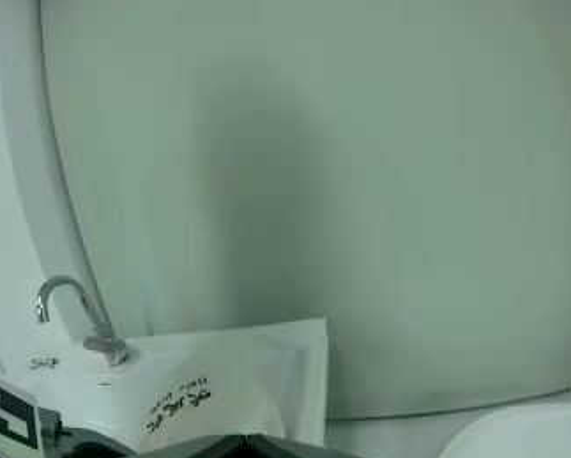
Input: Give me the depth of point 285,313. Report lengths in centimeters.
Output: 64.1 cm
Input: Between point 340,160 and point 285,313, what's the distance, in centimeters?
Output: 37.8 cm
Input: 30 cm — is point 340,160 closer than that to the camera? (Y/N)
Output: N
